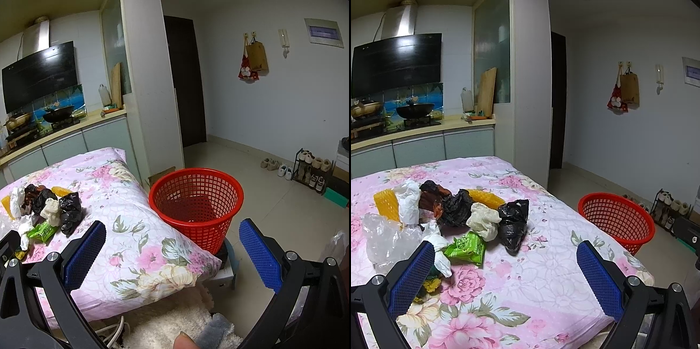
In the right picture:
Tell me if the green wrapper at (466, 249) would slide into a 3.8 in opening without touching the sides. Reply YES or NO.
YES

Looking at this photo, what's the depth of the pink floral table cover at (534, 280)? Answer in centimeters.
20.2 cm

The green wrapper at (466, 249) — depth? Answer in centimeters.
22.3 cm

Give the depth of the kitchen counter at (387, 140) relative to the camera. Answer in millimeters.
958 mm

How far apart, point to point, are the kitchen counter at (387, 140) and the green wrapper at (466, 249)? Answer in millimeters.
1104 mm

